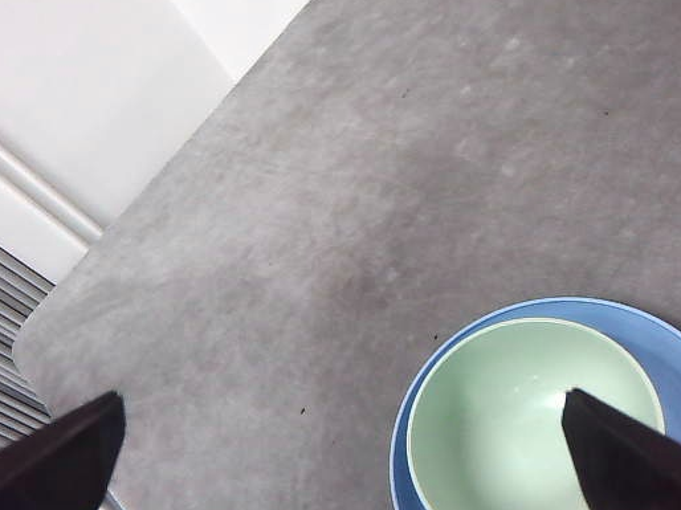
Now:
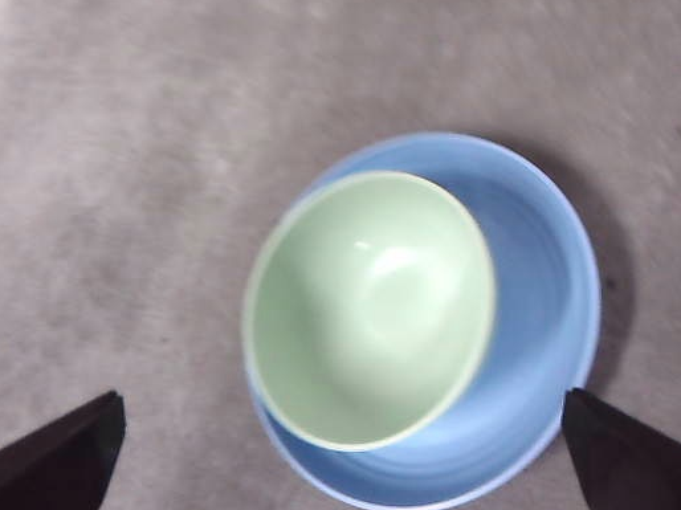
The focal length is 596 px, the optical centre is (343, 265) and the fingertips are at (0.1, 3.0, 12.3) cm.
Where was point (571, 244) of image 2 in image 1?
out of view
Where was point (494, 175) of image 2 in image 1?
[663, 353]
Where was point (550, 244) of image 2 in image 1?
out of view
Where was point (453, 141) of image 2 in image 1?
[624, 311]
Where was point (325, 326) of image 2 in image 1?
[472, 439]
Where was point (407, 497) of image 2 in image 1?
out of view
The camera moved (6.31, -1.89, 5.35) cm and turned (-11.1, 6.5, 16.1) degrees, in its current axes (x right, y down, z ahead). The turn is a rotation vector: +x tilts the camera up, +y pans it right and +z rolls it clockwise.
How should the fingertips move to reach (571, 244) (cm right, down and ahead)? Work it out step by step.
Match in image 1: out of view, so can't triangulate
Estimated depth ~ 28.4 cm
Right of the camera = (x - centre x) * depth / focal length = (571 - 343) * 28.4 / 596 = 10.9 cm
Down from the camera = (y - centre y) * depth / focal length = (244 - 265) * 28.4 / 596 = -1.0 cm
From the fingertips = (right, down, depth) - fingertips = (10.9, -1.0, 28.4) - (0.1, 3.0, 12.3) = (10.8, -4.0, 16.1) cm
Would closing now pinch that exact spot? no
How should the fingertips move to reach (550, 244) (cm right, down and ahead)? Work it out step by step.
Match in image 1: out of view, so can't triangulate
Estimated depth ~ 30.0 cm
Right of the camera = (x - centre x) * depth / focal length = (550 - 343) * 30.0 / 596 = 10.4 cm
Down from the camera = (y - centre y) * depth / focal length = (244 - 265) * 30.0 / 596 = -1.1 cm
From the fingertips = (right, down, depth) - fingertips = (10.4, -1.1, 30.0) - (0.1, 3.0, 12.3) = (10.3, -4.1, 17.7) cm
Would closing now pinch that exact spot? no
